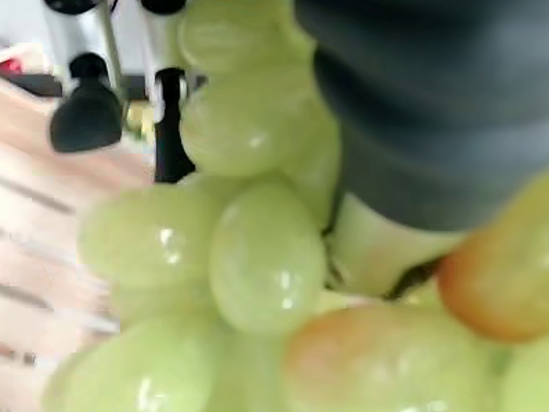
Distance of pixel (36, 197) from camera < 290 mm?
Nope.
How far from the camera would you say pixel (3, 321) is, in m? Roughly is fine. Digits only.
0.48
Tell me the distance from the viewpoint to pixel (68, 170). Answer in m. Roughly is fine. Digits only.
0.57
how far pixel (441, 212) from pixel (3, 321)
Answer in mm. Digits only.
556
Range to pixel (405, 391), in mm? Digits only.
69
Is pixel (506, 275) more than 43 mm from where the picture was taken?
Yep.
